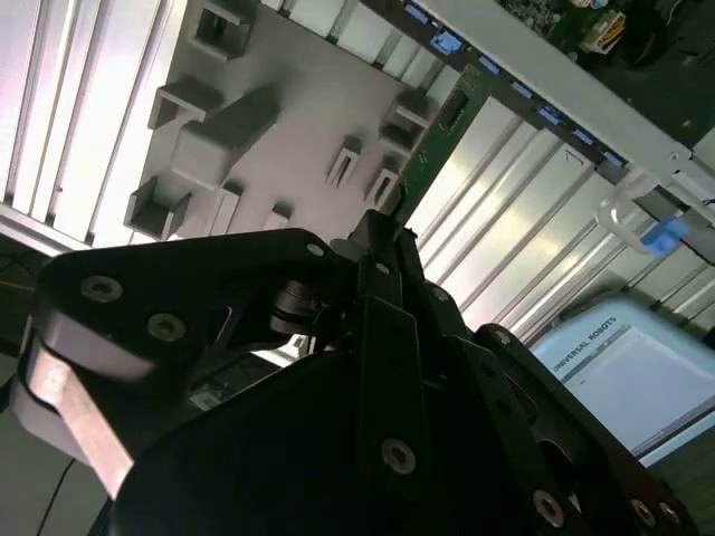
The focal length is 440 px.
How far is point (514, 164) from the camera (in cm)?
37.5
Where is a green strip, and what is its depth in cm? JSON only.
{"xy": [470, 94], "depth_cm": 16.0}
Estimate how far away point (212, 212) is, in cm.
39.4
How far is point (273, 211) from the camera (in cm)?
39.1
